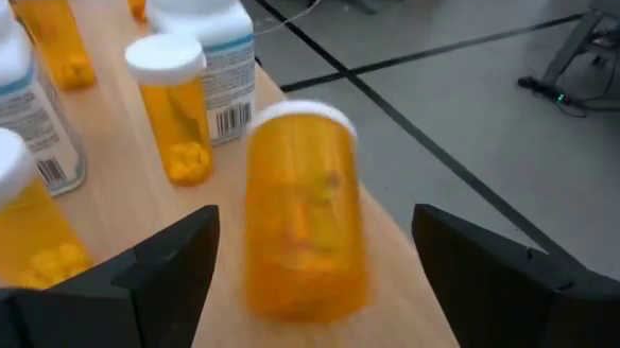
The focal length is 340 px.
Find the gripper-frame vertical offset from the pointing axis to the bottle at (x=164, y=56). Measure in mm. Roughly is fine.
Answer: up by 47 millimeters
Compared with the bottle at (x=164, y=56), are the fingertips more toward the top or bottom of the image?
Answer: bottom
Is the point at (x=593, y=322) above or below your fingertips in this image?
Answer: below
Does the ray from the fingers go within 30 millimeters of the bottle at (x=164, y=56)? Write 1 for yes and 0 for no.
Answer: 0
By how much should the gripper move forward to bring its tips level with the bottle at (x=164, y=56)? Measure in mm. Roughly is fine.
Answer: approximately 27 millimeters
